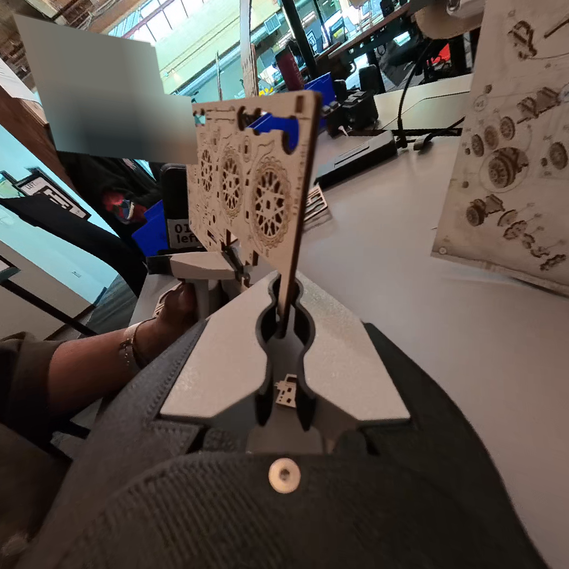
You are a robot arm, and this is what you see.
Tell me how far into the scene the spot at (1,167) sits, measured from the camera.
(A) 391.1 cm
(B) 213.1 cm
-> A
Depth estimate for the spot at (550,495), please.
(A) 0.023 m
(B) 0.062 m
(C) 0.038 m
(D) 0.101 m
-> D
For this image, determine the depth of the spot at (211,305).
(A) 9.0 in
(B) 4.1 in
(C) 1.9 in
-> A
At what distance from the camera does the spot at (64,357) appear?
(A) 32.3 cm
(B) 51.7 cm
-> A
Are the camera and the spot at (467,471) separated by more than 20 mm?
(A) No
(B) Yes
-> B
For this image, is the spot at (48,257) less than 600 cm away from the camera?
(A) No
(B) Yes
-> B
